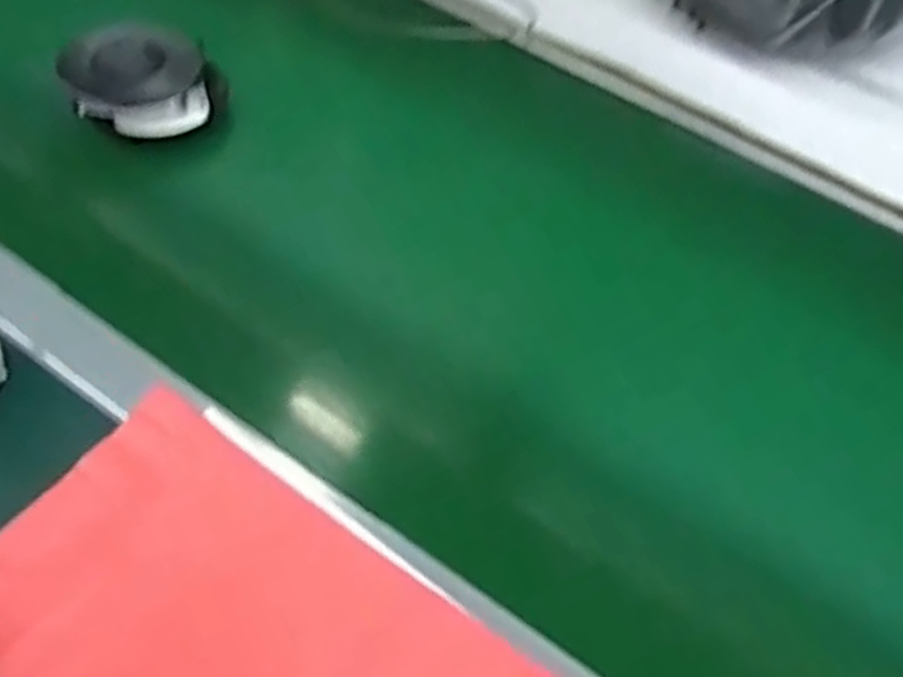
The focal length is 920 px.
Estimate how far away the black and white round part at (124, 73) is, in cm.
63.0
